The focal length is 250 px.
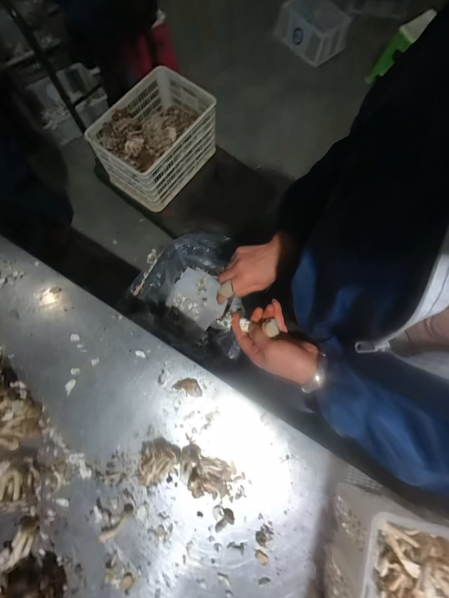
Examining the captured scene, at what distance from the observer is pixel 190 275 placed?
102.5cm

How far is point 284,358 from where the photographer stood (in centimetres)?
31.4

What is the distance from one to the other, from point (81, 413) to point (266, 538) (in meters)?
0.49

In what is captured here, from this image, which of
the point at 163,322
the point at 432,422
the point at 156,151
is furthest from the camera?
the point at 156,151

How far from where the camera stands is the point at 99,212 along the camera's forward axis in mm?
1670

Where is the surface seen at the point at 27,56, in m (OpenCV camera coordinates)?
(-1.379, -1.702, 1.758)

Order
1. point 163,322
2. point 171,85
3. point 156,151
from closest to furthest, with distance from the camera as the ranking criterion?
point 163,322
point 156,151
point 171,85

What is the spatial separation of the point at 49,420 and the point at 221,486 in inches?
16.70

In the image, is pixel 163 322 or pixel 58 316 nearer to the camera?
pixel 58 316

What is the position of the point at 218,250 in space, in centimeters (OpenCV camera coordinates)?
(-2.1, -18.0, 93.8)

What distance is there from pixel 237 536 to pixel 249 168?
1604 mm

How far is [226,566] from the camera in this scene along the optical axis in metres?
0.53

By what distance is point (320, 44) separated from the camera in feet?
6.29

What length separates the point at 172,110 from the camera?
1.36 m

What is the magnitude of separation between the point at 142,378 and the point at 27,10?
2684mm

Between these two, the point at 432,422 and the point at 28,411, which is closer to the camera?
the point at 432,422

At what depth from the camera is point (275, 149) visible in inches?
58.29

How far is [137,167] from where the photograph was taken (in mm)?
1121

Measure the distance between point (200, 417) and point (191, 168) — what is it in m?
1.24

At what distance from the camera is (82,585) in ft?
1.72

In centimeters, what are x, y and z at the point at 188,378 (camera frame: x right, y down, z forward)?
(-8.7, 19.2, 60.8)

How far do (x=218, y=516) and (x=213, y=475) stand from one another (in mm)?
100

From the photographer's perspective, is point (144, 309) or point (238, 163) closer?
point (144, 309)
